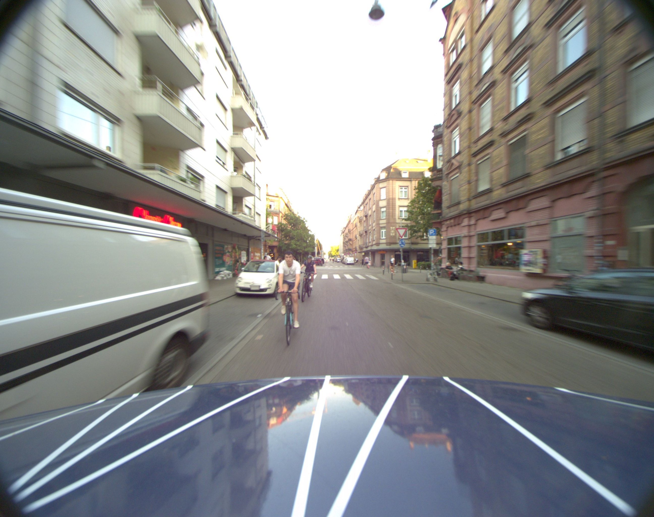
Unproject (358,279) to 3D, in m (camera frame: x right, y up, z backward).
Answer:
(2.43, -1.44, -18.24)

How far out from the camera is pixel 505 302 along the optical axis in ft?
27.6

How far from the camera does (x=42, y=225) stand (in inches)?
62.5

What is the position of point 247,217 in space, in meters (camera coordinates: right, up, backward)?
(-5.94, 3.18, -16.99)

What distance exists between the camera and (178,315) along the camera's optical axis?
9.05 ft

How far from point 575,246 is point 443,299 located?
5.03 m

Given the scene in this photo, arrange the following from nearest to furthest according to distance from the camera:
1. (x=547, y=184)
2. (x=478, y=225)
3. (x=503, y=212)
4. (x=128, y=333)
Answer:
(x=128, y=333)
(x=547, y=184)
(x=503, y=212)
(x=478, y=225)

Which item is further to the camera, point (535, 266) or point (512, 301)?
point (535, 266)

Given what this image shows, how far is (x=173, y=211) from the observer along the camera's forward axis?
959 cm

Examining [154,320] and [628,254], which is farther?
[628,254]

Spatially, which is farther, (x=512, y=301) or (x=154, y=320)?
(x=512, y=301)

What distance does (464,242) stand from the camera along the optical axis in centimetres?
1516

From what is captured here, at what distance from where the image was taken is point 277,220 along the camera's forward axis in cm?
5203

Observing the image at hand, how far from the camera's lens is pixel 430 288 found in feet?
43.2

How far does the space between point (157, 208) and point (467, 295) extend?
44.2 ft

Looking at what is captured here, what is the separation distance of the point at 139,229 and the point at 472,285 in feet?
53.4

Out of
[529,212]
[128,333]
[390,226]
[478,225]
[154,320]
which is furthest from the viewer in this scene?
[390,226]

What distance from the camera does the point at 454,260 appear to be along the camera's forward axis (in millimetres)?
17526

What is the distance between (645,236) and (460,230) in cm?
916

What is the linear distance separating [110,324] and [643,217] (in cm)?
1317

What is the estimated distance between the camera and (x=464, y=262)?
15177mm

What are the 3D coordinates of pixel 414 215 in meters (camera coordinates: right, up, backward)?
(10.90, 5.70, -28.97)

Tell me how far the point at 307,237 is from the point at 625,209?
40.6 metres
